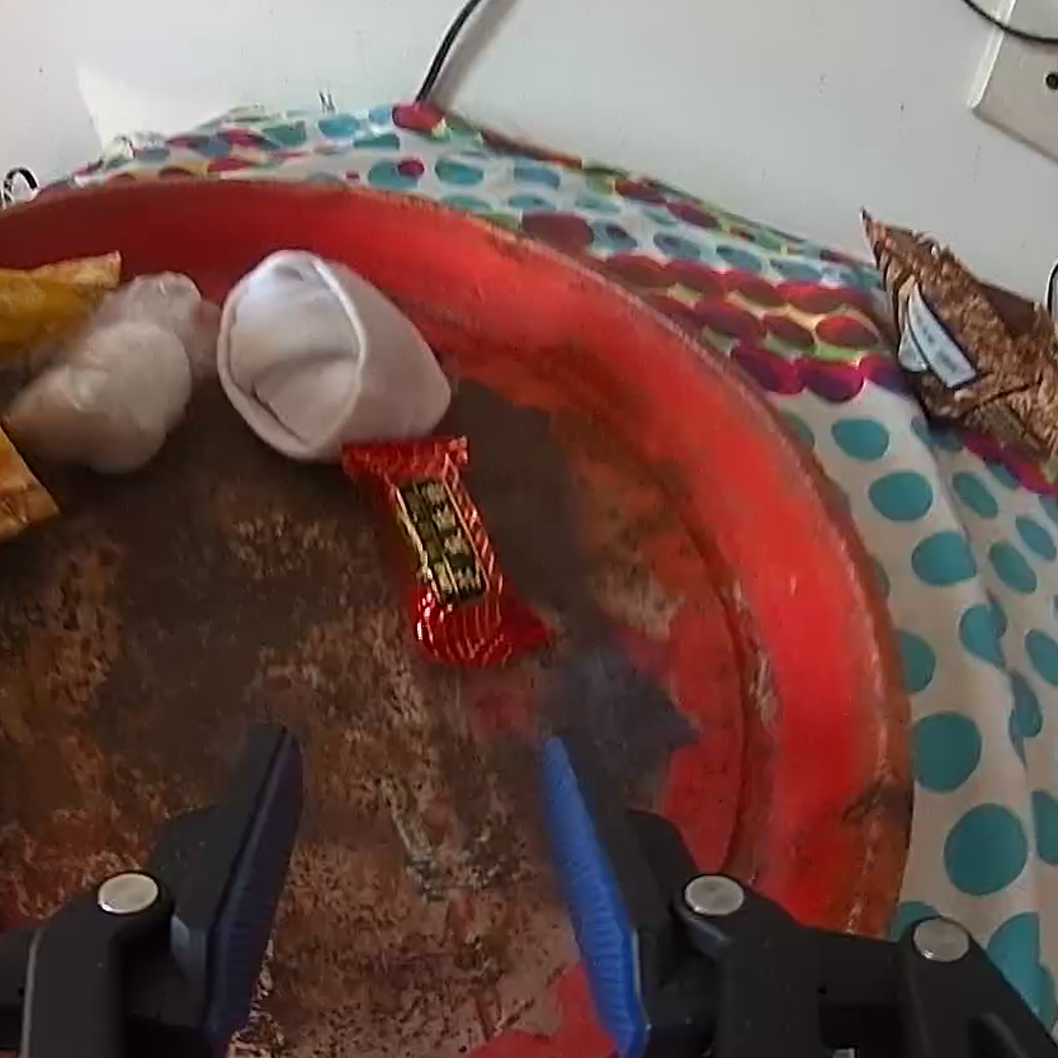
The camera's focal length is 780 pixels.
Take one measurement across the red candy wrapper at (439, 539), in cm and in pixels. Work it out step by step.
Actual size ≈ 6.2 cm
Edges: (398, 442), (494, 665)
Apparent size = √((494 - 398)² + (665 - 442)²) = 243 px
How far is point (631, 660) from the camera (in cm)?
18.6
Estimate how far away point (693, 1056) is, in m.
0.061
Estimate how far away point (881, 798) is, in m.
0.125
